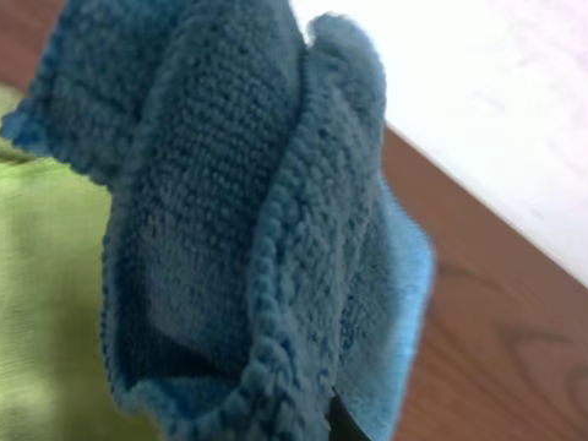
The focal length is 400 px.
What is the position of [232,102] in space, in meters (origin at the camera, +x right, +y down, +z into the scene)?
(-0.013, -0.024, 0.080)

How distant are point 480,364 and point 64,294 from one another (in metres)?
0.299

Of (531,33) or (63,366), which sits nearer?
(63,366)

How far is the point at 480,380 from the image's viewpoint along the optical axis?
31.4 centimetres

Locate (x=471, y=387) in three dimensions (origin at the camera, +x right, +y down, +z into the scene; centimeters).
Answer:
(13.4, 12.7, 30.7)

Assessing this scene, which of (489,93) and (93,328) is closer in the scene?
(93,328)

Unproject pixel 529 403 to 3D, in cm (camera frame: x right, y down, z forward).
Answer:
(19.6, 15.3, 33.9)

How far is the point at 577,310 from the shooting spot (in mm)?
407

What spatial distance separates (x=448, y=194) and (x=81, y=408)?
302 millimetres

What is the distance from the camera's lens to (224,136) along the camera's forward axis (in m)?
0.079

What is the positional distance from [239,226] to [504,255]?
0.348 m

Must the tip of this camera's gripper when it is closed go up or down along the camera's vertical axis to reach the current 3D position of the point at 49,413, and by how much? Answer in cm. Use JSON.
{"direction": "down", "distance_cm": 4.8}

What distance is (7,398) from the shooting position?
156mm

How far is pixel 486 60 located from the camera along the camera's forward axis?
296mm

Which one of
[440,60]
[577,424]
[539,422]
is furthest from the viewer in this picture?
[577,424]

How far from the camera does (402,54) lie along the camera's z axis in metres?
0.306

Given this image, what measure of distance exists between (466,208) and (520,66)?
11.6cm

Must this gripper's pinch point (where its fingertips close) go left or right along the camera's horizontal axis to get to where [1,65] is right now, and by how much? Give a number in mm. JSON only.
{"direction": "left", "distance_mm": 139}

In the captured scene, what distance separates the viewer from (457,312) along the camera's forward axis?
0.317 metres

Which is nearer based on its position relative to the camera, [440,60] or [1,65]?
[1,65]

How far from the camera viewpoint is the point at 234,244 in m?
0.080

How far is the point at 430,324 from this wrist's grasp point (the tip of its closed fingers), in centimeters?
23.5

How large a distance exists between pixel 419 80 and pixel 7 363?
12.61 inches

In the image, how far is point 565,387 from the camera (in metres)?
0.368

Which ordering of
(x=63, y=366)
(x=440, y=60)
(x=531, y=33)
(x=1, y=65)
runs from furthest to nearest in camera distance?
(x=440, y=60) → (x=531, y=33) → (x=1, y=65) → (x=63, y=366)

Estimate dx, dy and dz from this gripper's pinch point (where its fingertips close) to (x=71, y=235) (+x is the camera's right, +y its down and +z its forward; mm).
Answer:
(-100, -27, 88)

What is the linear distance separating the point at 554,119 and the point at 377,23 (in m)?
0.158
